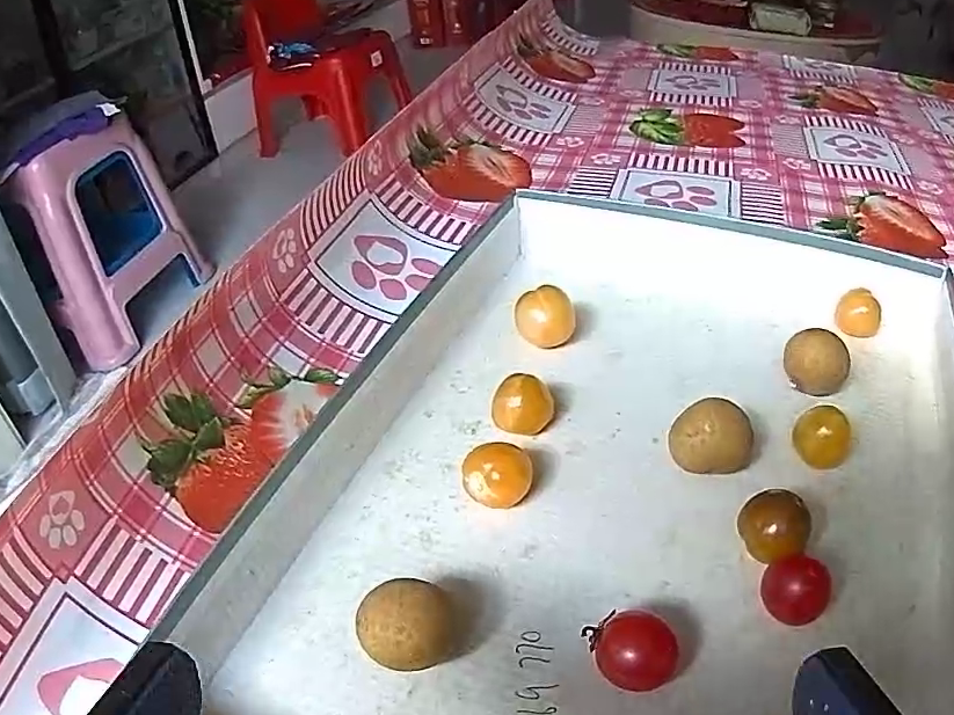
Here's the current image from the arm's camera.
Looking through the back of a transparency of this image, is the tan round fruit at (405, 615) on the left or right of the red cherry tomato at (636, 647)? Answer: right
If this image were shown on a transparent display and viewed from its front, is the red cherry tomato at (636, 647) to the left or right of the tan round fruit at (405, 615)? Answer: right
